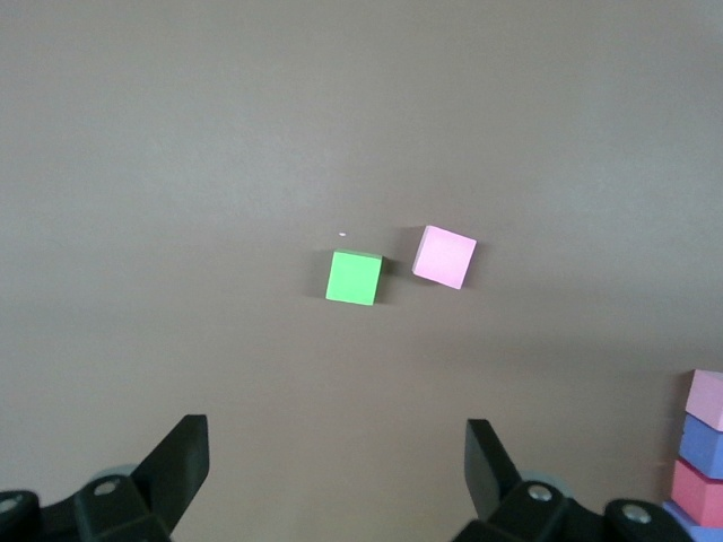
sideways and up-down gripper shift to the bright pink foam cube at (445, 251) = Right 4.2 inches, then up 2.3 inches
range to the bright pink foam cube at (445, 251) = 21.1 inches
